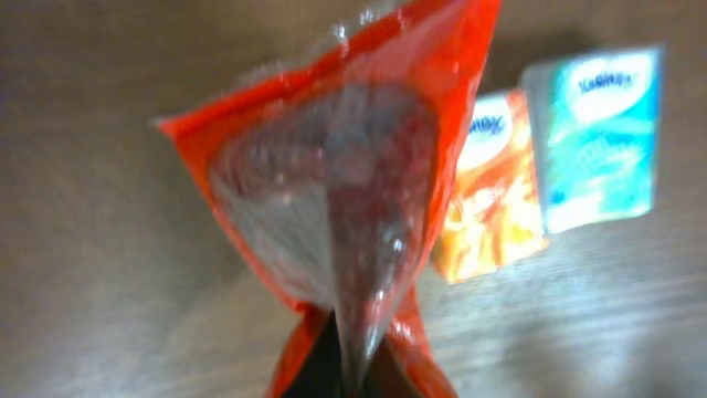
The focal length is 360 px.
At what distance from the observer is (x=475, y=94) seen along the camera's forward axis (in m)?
0.181

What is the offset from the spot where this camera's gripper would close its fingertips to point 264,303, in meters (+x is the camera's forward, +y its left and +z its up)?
(0.093, 0.047, -0.021)

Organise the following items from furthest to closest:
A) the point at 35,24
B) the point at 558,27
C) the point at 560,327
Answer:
the point at 560,327
the point at 558,27
the point at 35,24

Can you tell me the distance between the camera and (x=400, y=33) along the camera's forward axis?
6.80 inches

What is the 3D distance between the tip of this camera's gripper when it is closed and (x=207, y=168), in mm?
110

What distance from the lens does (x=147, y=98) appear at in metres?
0.163

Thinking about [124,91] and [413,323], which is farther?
[413,323]

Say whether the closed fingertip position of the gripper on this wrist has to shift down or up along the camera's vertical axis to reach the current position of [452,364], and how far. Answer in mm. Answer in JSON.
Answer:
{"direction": "down", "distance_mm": 63}

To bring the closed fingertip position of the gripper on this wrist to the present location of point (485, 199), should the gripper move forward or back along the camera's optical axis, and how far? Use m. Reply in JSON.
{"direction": "forward", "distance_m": 0.065}

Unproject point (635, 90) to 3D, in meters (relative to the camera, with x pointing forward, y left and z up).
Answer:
(0.163, -0.129, 0.051)

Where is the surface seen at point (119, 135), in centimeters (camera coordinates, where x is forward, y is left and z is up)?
(16.4, 10.8, 3.0)

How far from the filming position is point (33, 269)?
16.9 centimetres

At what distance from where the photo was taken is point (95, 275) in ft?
0.570

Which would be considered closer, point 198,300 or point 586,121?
point 586,121

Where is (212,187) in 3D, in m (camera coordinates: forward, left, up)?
(0.165, 0.066, 0.006)

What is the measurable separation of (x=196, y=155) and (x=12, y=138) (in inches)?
3.09

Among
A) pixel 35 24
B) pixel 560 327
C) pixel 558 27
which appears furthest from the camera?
pixel 560 327

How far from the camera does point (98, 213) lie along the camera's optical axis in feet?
0.554

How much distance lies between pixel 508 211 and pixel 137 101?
17.7 cm

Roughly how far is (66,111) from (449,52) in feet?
0.589

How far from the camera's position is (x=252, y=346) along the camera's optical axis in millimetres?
192

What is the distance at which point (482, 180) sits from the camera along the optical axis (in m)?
0.158

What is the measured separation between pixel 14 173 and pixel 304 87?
0.448ft

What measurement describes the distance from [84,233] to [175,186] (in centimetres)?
4.9

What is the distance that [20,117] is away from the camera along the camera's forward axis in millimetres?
157

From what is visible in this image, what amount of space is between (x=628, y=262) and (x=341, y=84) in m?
0.200

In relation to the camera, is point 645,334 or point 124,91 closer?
point 124,91
